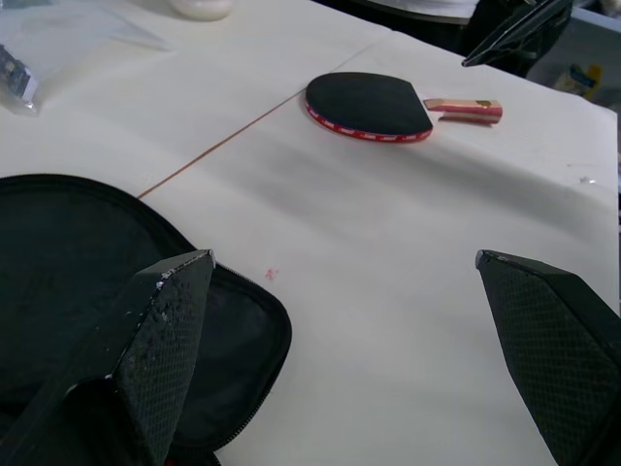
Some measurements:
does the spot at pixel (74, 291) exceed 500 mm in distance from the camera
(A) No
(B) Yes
A
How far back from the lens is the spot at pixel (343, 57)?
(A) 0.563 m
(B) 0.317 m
A
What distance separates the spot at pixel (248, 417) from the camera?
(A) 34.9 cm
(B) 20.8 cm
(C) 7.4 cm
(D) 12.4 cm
B
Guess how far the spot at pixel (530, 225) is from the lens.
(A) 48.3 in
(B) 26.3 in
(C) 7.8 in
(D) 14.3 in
D
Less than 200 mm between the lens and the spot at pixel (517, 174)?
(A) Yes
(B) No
B
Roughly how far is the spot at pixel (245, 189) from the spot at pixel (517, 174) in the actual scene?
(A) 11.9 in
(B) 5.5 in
A
